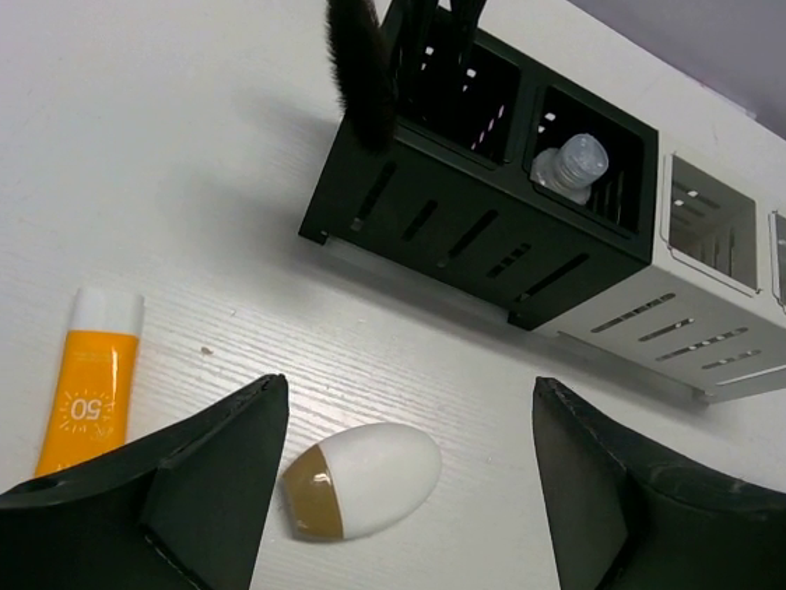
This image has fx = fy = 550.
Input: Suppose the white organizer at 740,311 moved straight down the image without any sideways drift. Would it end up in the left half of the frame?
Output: no
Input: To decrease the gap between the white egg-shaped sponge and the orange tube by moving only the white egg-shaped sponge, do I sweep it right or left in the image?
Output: left
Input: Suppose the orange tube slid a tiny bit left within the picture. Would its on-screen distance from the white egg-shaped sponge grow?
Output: yes
